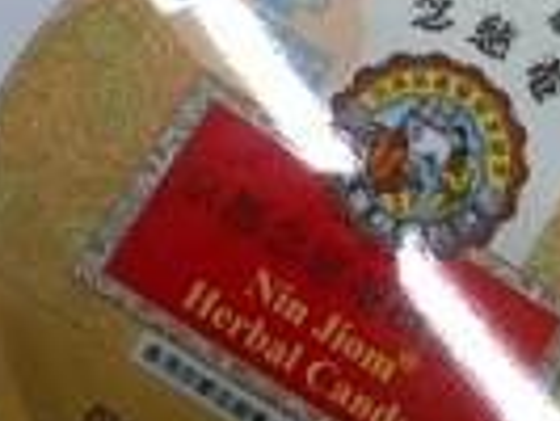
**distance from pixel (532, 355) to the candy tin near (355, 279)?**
My estimate is 14 millimetres.

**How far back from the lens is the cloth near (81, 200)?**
I can't spot any cloth.

